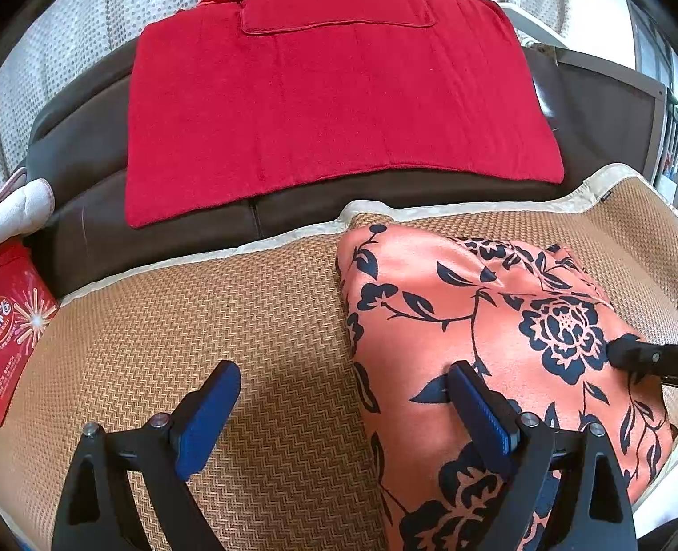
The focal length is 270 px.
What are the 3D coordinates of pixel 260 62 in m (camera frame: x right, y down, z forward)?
(-0.131, -0.356, 0.340)

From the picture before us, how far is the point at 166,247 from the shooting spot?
1.240ft

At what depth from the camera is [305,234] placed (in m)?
0.360

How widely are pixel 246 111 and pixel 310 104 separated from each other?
9.9cm

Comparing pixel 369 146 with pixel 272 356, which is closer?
pixel 272 356

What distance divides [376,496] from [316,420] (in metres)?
0.068

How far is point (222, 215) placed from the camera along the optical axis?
1.268 ft

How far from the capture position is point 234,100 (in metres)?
0.345

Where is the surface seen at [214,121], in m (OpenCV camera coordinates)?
(-0.194, -0.242, 0.346)

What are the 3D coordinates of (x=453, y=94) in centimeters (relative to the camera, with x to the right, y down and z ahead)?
(19.8, -32.0, 37.2)

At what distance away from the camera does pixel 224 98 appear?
342 mm

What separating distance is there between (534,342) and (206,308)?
0.284 metres

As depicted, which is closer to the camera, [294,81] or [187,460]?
[187,460]

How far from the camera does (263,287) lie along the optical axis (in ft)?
0.909

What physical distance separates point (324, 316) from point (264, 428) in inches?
4.30

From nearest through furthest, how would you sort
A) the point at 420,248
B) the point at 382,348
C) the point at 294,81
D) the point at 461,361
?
the point at 461,361 → the point at 382,348 → the point at 420,248 → the point at 294,81

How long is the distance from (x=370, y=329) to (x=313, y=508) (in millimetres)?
121

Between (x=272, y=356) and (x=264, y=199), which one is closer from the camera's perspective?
(x=272, y=356)

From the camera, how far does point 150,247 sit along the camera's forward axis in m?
0.371

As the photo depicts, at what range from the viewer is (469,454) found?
0.086 m

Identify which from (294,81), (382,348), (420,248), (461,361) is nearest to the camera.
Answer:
(461,361)

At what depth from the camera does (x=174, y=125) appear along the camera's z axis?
33.8 centimetres

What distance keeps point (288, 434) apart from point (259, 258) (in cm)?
21.3
